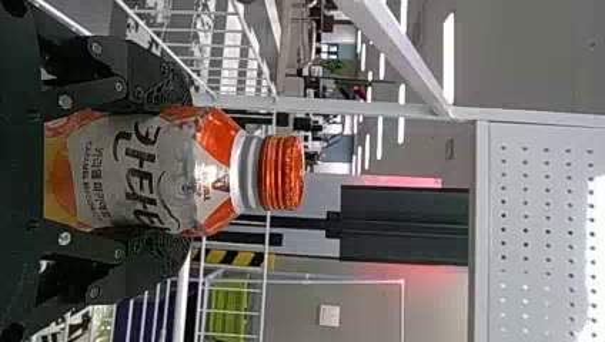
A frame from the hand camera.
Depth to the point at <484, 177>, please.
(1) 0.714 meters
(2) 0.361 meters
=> 2
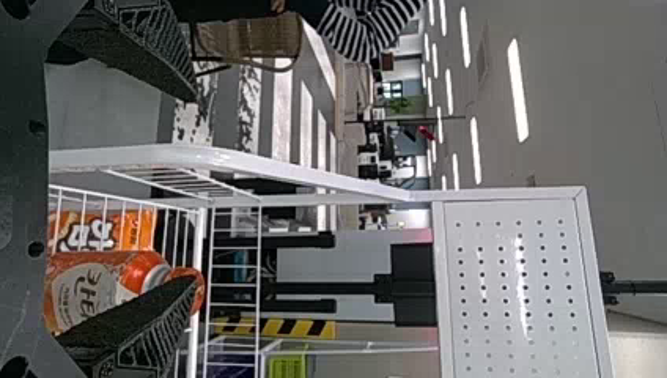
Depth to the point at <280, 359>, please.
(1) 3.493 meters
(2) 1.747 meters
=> 2
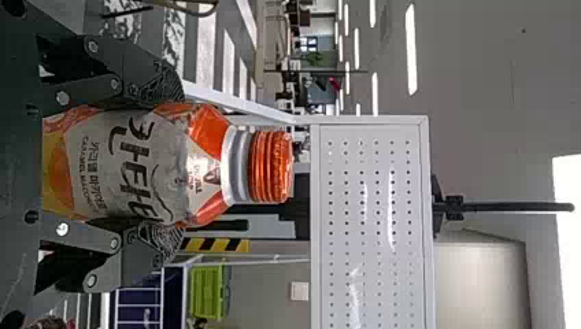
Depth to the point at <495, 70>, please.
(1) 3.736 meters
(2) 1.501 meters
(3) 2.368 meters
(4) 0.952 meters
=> 3
